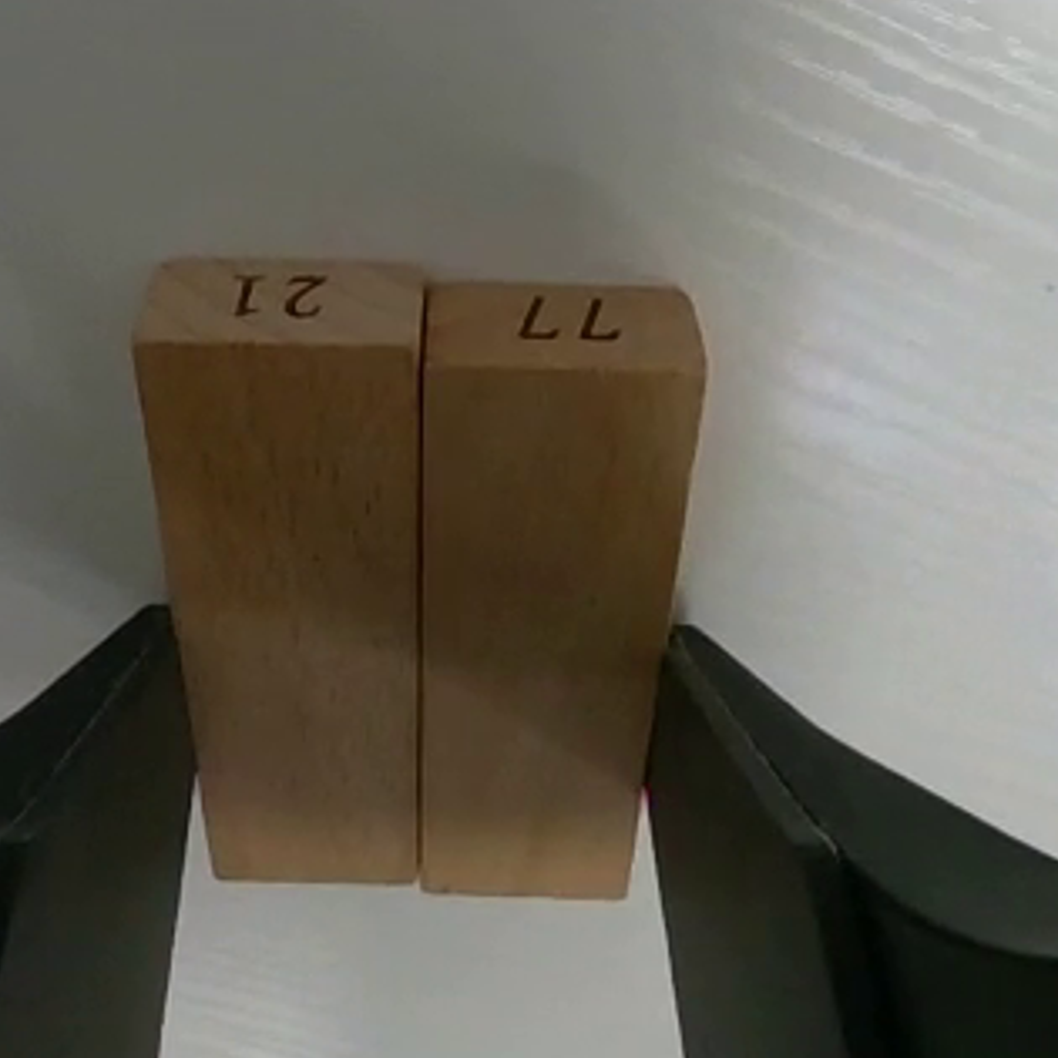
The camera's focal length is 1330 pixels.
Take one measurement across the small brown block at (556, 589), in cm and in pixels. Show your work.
True span ~ 2.4 cm
Edge pixels: (424, 589), (673, 589)
Apparent span = 673 - 424 = 249 px
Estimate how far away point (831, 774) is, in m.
0.094
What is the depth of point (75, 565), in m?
0.145
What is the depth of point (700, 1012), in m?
0.114
